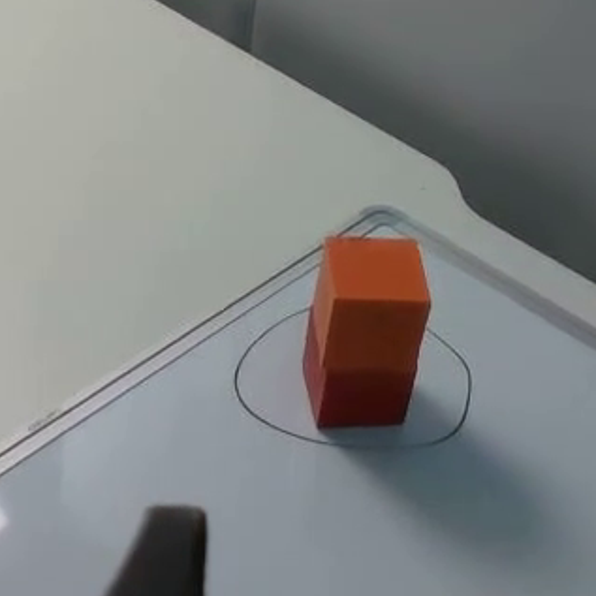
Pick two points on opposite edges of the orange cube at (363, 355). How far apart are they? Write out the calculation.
Actual span ≈ 10.4 cm
Edges: (353, 424), (380, 240)
Span in the image = sqrt((380 - 353)^2 + (424 - 240)^2) = 186 px
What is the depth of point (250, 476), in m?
0.60
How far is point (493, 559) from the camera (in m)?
0.57
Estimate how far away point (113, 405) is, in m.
0.63
